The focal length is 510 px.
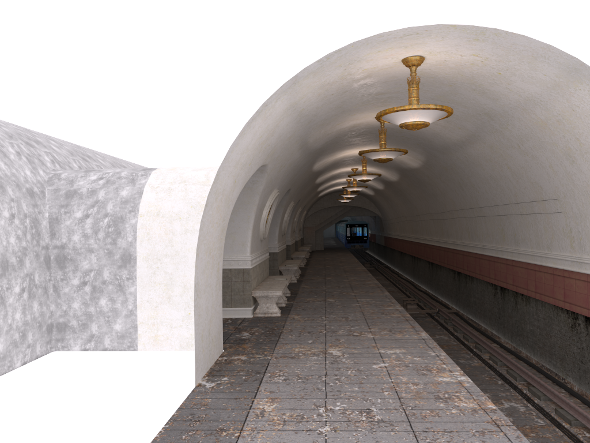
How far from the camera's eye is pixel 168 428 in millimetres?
4598

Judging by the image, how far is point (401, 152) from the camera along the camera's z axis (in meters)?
10.3

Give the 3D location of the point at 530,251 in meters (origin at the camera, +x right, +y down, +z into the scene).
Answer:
(4.68, 0.60, 10.16)

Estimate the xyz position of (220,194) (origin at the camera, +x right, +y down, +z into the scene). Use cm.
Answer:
(-94, -34, 641)

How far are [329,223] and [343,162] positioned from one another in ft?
63.7

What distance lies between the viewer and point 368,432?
4.43 metres

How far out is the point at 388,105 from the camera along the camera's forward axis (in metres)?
9.55

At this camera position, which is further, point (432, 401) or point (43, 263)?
point (43, 263)

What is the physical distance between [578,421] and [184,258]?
5.96 metres

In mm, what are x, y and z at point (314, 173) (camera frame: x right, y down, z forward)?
(638, -1572, 16899)

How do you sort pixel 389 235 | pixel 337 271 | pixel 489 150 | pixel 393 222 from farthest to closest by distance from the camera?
1. pixel 389 235
2. pixel 393 222
3. pixel 337 271
4. pixel 489 150

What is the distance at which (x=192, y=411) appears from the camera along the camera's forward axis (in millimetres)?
5019

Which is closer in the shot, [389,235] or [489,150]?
[489,150]

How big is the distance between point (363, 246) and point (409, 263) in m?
20.9

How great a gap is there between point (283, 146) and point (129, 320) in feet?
12.5

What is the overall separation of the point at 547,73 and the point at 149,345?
255 inches

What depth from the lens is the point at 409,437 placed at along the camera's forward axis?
4.32 m

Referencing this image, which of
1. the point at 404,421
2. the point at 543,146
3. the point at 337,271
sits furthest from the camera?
the point at 337,271

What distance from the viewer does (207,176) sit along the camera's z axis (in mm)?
8109

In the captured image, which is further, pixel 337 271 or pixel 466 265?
pixel 337 271

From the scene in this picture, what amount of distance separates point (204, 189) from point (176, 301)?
173cm

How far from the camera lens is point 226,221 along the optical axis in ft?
24.0

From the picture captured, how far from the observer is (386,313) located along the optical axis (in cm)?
1030
